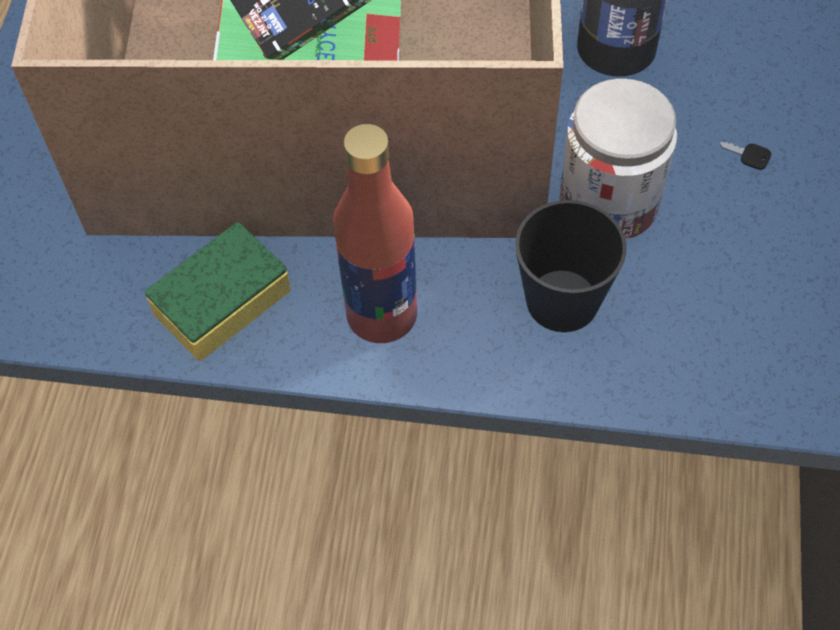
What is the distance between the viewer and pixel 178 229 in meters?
1.098

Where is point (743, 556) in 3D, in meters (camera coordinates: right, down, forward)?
(0.441, 0.330, 1.722)

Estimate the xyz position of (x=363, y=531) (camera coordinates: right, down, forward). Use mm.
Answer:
(-78, 300, 1752)

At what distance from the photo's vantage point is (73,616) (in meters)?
1.700

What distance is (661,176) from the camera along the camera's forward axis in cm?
102.7

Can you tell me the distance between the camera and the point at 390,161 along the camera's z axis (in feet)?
3.304

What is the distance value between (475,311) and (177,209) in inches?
10.52

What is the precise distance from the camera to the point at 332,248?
1097mm

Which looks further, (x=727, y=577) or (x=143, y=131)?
(x=727, y=577)

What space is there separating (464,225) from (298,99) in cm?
20.7

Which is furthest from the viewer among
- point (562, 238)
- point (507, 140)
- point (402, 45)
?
point (402, 45)

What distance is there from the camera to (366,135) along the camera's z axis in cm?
86.6

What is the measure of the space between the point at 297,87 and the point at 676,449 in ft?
1.362

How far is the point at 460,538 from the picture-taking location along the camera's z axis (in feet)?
5.721

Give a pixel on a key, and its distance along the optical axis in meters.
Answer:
(751, 154), 1.134 meters

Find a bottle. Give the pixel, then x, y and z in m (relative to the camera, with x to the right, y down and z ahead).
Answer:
[374,242], at (-0.033, -0.053, 0.923)

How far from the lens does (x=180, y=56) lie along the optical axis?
1207 millimetres

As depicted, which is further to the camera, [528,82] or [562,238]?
[562,238]

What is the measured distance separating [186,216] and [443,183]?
0.225 metres
